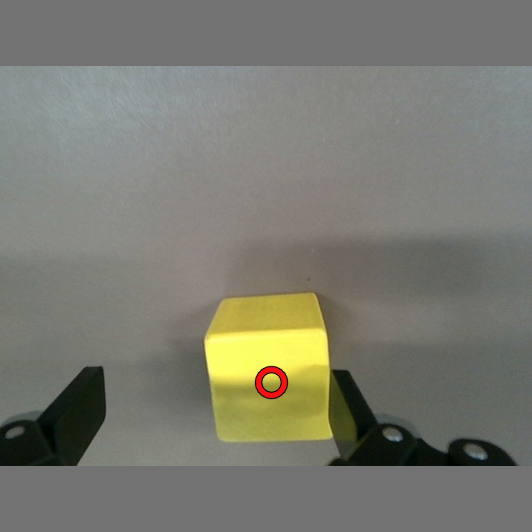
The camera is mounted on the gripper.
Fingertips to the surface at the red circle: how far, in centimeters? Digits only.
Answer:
2.6
